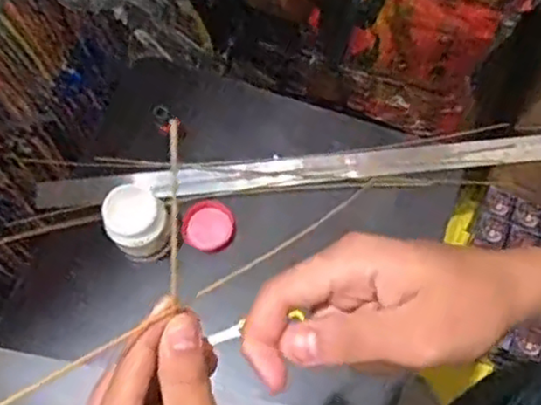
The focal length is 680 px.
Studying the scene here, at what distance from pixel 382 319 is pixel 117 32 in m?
0.68

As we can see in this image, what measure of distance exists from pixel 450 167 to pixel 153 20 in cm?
43.6

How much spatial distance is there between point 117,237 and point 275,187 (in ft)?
0.58

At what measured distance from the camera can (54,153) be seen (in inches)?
33.88

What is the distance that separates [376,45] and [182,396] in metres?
0.69

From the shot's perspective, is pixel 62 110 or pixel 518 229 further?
pixel 518 229

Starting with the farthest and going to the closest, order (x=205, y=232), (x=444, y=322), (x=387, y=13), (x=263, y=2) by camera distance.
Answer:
(x=263, y=2)
(x=387, y=13)
(x=205, y=232)
(x=444, y=322)

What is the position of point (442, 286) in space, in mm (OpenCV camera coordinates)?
(77, 38, 298)

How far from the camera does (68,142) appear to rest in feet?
2.88

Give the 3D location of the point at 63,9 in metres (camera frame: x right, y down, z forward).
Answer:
(-0.238, -0.223, 0.795)

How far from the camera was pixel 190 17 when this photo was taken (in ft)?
3.85

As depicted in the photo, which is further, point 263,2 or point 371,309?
point 263,2

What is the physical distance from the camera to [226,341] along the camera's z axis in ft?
2.19

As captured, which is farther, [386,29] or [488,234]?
[488,234]

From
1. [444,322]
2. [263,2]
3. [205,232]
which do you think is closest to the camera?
[444,322]

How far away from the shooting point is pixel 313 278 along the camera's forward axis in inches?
12.19

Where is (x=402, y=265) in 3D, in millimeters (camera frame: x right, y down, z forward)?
(60, 29, 305)

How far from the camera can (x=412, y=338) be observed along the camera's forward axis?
296 mm

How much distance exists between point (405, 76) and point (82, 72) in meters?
0.43

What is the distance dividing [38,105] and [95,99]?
3.71 inches

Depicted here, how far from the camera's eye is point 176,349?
1.039ft

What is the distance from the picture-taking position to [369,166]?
0.73 metres

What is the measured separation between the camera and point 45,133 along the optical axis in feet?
2.76
